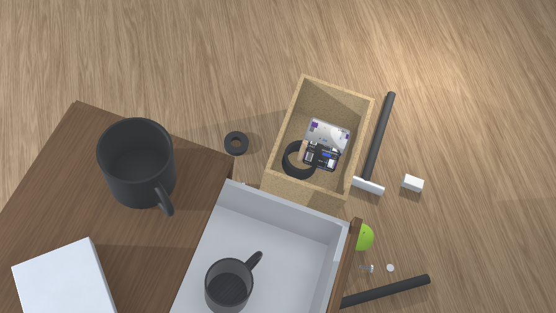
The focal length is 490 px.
[request] From this vantage point, how far off is the hammer at (374, 151) in metres?
[reply] 1.36 m or so.
[request] Which sits further from the lens, the can at (327, 135) or the mug at (138, 161)?
[reply] The can lies farther out.
[request] Would you say the surface at (139, 294) sits under 0.4 m away from the camera?
[reply] no
[request] Depth reading at the surface at (414, 258) in metres?
[reply] I'd estimate 1.26 m.
[request] Tell me the distance from the viewpoint to the surface at (270, 56). Use metres.
[reply] Close to 1.49 m.
[request] Which is nearer to the camera, would you say: the surface at (285, 171) or the surface at (93, 208)?
[reply] The surface at (93, 208) sits closer.
